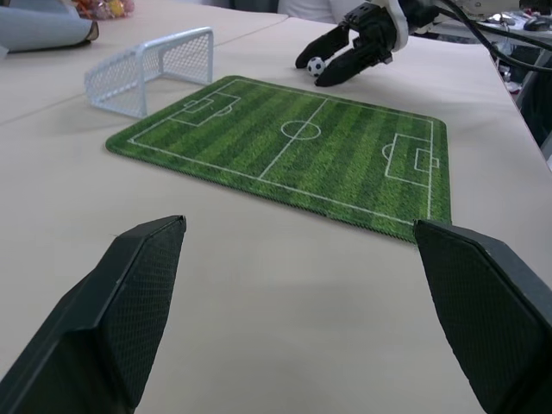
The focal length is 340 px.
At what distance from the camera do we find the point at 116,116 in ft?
0.908

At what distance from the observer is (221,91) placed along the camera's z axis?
327 mm

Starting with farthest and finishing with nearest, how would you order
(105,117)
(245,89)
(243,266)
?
(245,89) > (105,117) > (243,266)

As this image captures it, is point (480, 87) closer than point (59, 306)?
No

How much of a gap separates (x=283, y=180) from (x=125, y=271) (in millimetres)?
156

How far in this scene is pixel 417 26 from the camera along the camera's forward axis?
347mm

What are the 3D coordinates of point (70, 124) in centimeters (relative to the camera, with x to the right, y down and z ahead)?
(-15.9, -6.5, 26.1)

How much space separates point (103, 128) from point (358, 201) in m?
0.198

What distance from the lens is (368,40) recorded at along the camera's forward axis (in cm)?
34.6

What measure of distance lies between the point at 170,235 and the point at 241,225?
0.307ft

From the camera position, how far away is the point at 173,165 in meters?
0.220

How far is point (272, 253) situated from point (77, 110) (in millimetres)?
224

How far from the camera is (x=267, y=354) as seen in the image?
12.2 cm

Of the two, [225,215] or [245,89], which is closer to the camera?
[225,215]

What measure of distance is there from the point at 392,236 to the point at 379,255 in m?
0.018

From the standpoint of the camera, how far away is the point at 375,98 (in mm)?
357

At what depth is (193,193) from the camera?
203 mm

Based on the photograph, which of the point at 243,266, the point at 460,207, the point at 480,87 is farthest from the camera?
the point at 480,87

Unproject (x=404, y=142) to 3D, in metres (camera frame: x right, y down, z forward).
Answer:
(0.104, -0.053, 0.275)

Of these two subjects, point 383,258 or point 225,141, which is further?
point 225,141

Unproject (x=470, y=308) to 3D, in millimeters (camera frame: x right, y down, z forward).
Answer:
(42, 22, 73)

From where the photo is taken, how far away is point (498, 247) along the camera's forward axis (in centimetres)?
7.3

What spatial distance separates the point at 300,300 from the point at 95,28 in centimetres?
42.5
